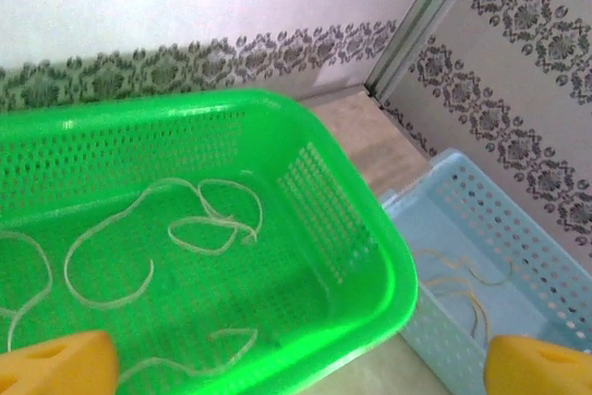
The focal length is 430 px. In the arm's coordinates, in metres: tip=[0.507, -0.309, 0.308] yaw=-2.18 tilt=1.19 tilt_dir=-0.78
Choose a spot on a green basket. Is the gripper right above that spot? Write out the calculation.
Green basket: at (324, 285)
Where the gripper would land: below the picture
Error right in the picture ≈ 0.138 m
Error up in the picture ≈ 0.182 m
Picture right, in the arm's axes = (cos(yaw), sin(yaw)) = (cos(-2.18), sin(-2.18)) = (-0.572, -0.820)
Picture up, in the arm's axes = (-sin(yaw), cos(yaw)) = (0.820, -0.572)
Move = error right × picture right + error up × picture up = 0.138 × (-0.572, -0.820) + 0.182 × (0.820, -0.572) = (0.070, -0.217) m
Goal = tip + move = (0.507, -0.309) + (0.070, -0.217) = (0.577, -0.526) m
Distance to move = √(0.070² + (-0.217)²) = 0.228 m
Lined up (within 0.02 m)? 0.228 ≥ 0.02, so no
